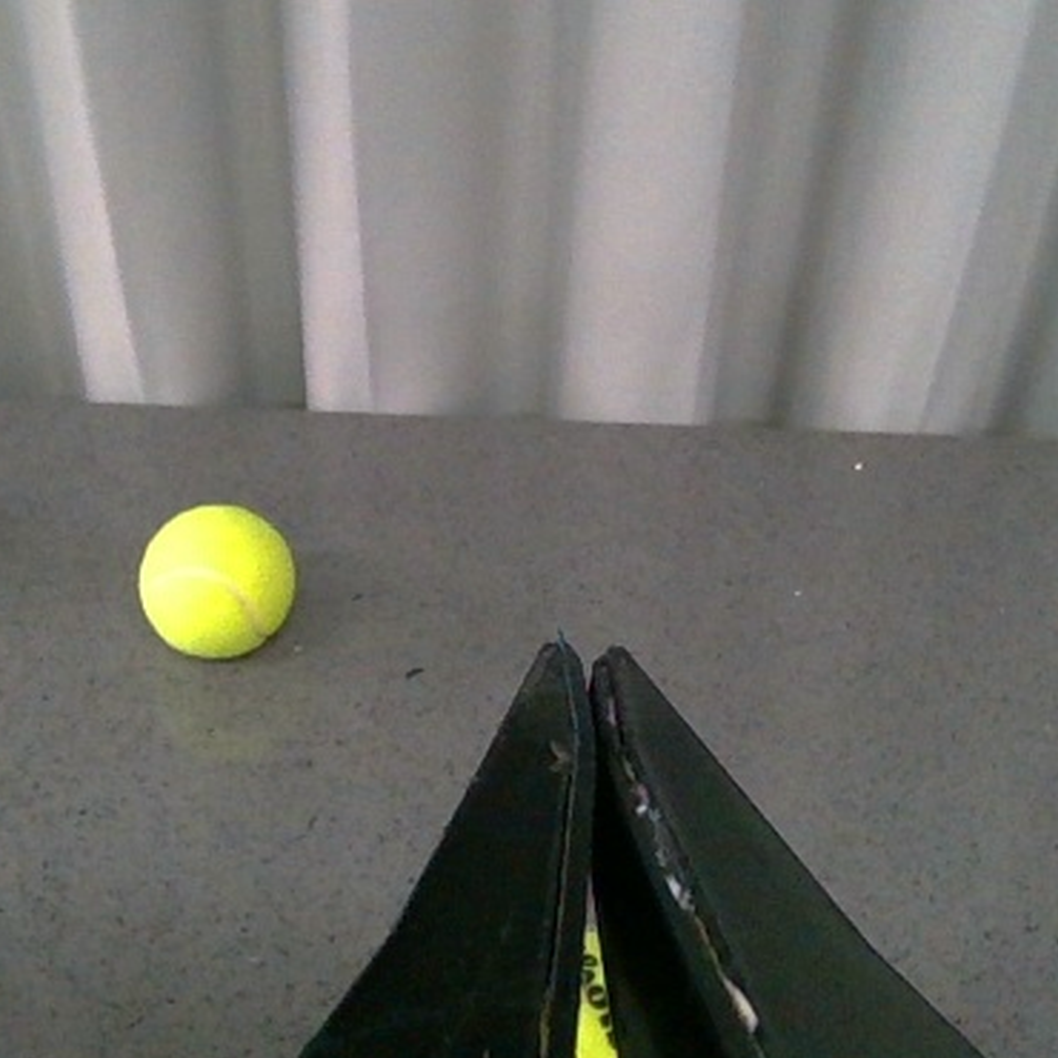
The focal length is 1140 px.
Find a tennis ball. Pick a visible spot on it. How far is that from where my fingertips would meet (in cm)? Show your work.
Where the fingertips would meet: pixel (557, 678), depth ≈ 10.0 cm
Tennis ball: pixel (215, 581), depth ≈ 48.2 cm
Ahead = object depth - fingertip depth = 48.2 - 10.0 = 38.2 cm
Right of the fingertips ≈ -11.4 cm
Down from the fingertips ≈ 4.5 cm
Total distance = sqrt(ahead^2 + right^2 + down^2) = sqrt(38.2^2 + (-11.4)^2 + 4.5^2) = 40.1 cm
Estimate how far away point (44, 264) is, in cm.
68.7
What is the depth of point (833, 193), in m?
0.651
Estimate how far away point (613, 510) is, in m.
0.621
